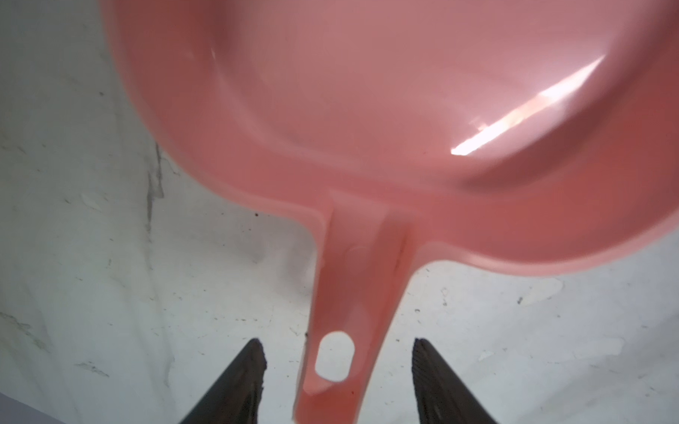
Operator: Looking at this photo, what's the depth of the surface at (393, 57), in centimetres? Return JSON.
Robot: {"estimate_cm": 7.6}
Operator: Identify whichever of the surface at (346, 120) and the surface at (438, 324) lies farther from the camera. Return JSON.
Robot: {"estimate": "surface at (438, 324)"}
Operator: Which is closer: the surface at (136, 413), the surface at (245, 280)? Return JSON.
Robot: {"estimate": "surface at (245, 280)"}
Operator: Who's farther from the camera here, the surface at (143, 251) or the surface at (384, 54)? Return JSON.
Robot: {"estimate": "surface at (143, 251)"}
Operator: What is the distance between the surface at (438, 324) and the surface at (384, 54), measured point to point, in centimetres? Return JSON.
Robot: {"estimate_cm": 11.5}
